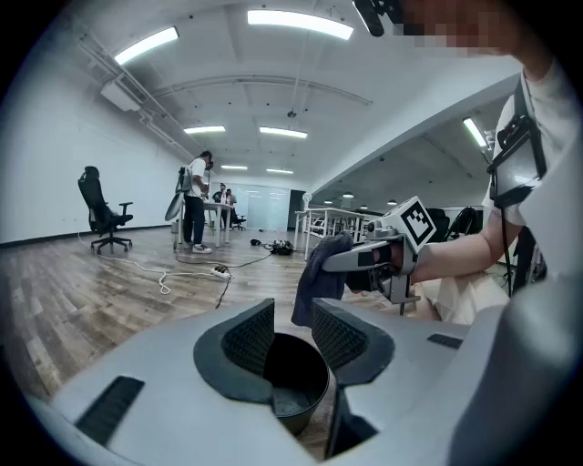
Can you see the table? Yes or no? yes
